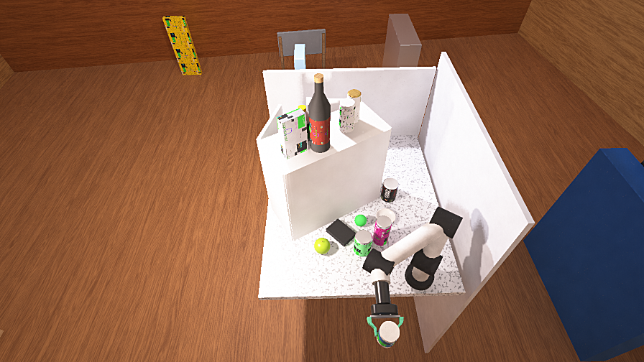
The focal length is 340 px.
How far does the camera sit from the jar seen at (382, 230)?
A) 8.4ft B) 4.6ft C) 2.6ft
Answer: B
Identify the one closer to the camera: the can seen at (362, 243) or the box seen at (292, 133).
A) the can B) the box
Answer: B
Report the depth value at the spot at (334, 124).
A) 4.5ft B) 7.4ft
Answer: A
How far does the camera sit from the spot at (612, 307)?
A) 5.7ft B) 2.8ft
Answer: A
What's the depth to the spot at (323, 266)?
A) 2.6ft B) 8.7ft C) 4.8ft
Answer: C
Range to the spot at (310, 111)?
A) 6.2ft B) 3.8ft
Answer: B
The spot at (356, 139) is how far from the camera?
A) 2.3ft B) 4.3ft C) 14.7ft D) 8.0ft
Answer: B
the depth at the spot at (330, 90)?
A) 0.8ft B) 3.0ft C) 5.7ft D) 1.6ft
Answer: C
